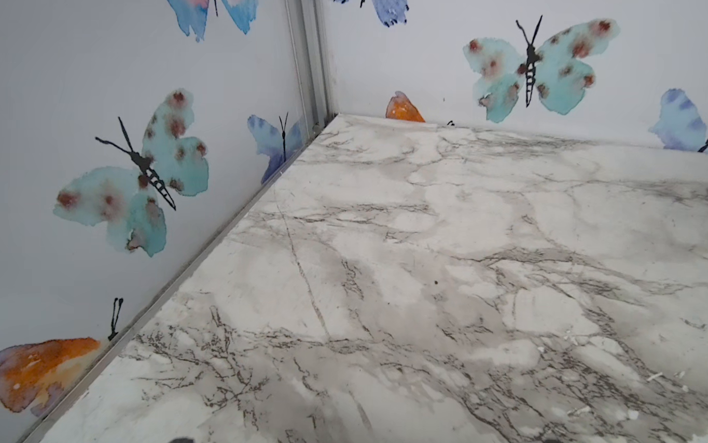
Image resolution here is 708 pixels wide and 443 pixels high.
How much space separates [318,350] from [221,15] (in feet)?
1.104

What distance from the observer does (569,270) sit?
255 millimetres

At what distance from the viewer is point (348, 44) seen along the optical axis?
18.76 inches

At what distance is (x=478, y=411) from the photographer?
7.31 inches

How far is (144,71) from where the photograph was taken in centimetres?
31.6

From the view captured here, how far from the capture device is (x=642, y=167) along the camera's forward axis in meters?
0.342

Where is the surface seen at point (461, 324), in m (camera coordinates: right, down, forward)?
(0.072, 0.065, 0.228)

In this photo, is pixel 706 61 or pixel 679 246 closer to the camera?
pixel 679 246

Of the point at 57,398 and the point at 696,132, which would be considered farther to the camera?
the point at 696,132

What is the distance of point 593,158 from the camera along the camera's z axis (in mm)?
359

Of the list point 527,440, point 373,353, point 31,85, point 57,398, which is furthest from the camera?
point 57,398

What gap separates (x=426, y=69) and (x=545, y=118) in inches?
6.09

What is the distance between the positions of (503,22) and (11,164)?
0.452m

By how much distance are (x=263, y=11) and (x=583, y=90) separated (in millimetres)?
373

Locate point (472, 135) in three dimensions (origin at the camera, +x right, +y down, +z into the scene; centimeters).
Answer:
(14.0, -9.2, 41.7)

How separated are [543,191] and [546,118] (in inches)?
5.75

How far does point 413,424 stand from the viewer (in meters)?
0.184

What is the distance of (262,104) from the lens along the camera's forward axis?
17.86 inches

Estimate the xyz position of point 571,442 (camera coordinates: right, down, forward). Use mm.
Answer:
(113, 108, 170)

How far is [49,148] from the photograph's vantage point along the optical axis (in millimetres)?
259

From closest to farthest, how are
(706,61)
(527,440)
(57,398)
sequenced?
1. (527,440)
2. (57,398)
3. (706,61)

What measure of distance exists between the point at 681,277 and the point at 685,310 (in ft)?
0.100

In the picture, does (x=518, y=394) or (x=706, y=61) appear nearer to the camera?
(x=518, y=394)
